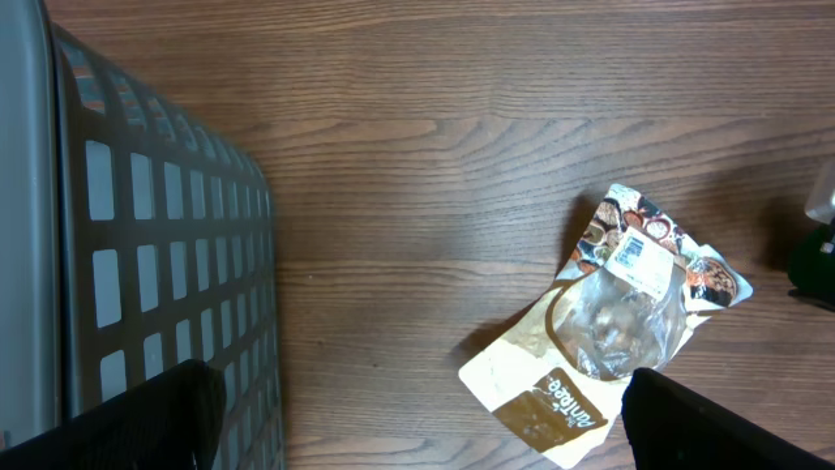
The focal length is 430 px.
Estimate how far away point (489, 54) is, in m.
0.366
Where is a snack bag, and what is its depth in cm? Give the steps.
Position in the image: (616, 317)
Opposite edges: (519, 435), (686, 234)
Apparent size = sqrt((686 - 519)**2 + (435 - 234)**2) = 261 px
True size ~ 20.8 cm
Distance = focal length * true size / apparent size = 430 * 20.8 / 261 = 34.3 cm
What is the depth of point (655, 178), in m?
0.364
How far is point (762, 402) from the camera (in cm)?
36.8
